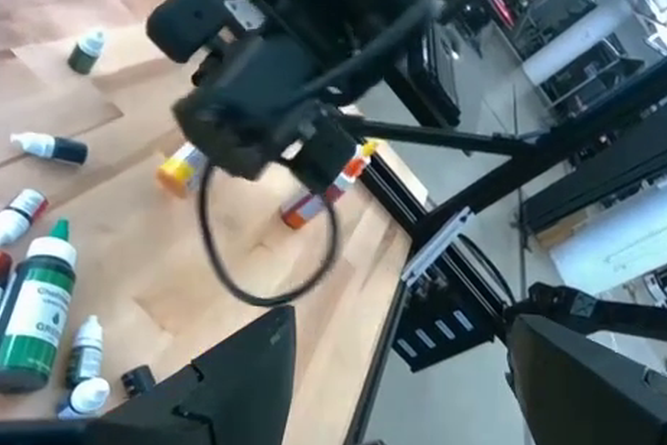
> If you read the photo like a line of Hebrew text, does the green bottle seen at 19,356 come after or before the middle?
after
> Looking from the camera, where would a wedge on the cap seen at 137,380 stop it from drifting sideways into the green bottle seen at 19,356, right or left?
left
